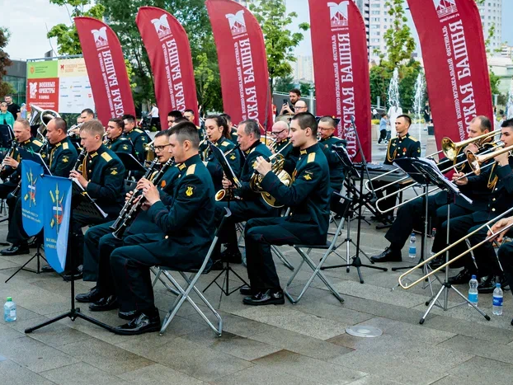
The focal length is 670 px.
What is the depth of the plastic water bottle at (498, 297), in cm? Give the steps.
Endpoints: (498, 282), (497, 315)
Actual span ≈ 29.8 cm
Apparent span = √((498 − 497)² + (315 − 282)²) = 33 px
Depth = focal length × actual span / apparent span = 670 × 29.8 / 33 = 605.0 cm
